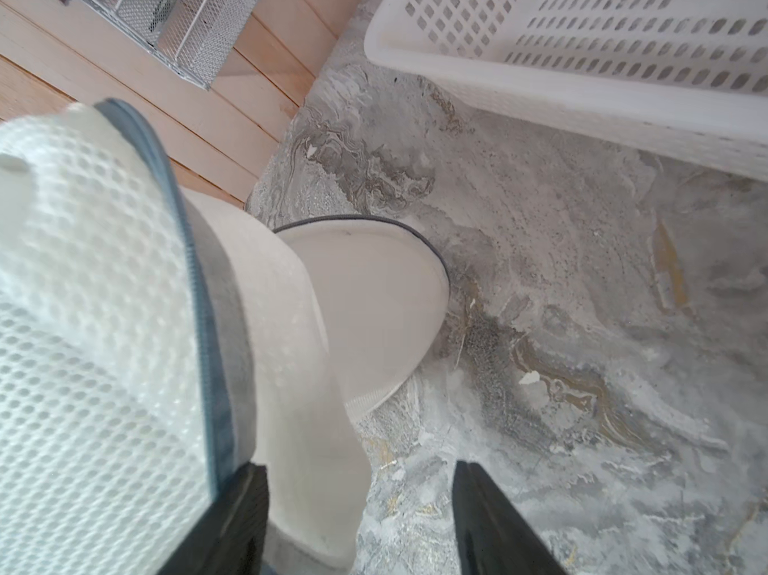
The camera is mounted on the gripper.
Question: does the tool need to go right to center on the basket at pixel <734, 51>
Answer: Yes.

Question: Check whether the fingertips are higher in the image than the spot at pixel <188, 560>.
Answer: Yes.

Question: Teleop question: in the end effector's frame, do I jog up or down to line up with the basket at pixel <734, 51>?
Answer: You'd move up.

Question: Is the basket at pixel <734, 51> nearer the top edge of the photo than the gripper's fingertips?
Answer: Yes.

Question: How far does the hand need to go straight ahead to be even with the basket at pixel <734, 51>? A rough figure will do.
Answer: Looks like 7 in.

